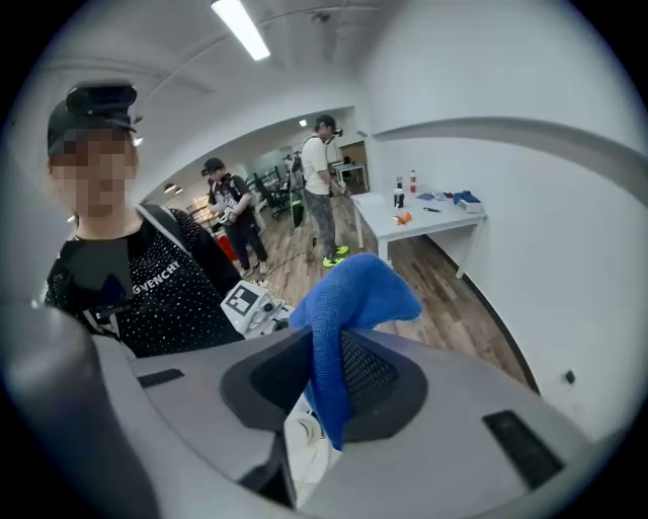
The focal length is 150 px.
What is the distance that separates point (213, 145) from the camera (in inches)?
96.27

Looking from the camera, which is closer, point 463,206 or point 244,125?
point 463,206

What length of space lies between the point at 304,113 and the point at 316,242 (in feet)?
8.861

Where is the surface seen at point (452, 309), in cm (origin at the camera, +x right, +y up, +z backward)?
(121.9, -53.7, -117.5)

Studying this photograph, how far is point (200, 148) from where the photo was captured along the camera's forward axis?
94.17 inches

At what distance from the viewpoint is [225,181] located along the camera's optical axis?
145.2 centimetres

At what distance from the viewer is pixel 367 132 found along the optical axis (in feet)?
8.936

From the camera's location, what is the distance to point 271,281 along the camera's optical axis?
209.5cm

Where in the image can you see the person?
(131,295)

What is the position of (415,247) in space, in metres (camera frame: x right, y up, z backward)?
(1.264, 0.087, -1.963)

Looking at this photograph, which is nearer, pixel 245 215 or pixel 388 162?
pixel 245 215

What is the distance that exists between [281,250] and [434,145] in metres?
2.709

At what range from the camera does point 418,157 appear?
65.67 inches

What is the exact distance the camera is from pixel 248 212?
5.802 ft

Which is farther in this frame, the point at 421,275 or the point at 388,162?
the point at 388,162

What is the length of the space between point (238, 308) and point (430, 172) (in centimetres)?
224.9

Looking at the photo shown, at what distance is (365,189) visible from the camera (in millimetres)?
4418

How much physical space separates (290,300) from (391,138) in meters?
3.032
